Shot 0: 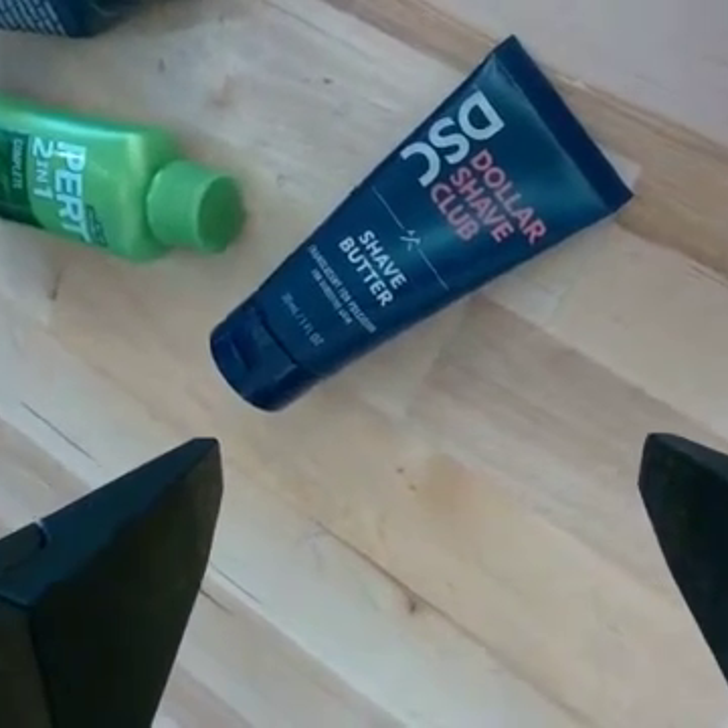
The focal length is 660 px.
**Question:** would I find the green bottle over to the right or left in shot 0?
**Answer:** left

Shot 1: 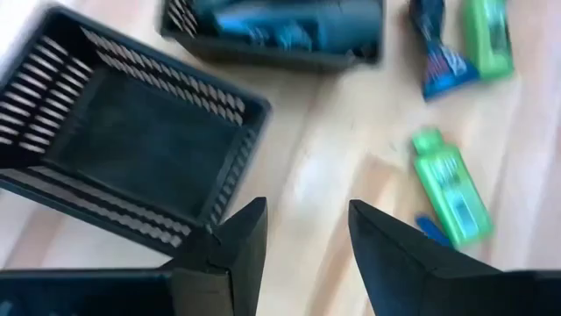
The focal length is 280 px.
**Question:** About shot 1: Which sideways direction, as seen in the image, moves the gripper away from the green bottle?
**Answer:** left

